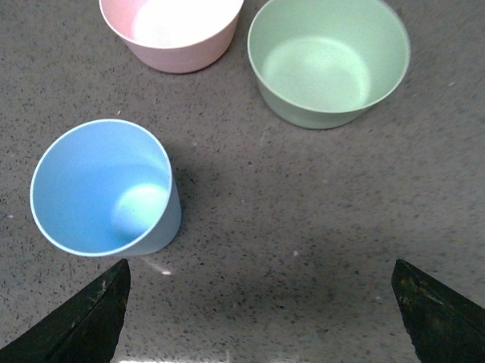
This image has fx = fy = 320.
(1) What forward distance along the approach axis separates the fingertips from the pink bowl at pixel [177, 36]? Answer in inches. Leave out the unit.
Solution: 10.1
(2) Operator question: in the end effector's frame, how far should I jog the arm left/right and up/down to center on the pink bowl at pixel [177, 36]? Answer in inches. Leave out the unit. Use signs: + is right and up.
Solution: (-2.2, 2.0)
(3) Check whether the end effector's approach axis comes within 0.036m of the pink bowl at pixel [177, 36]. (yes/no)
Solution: No
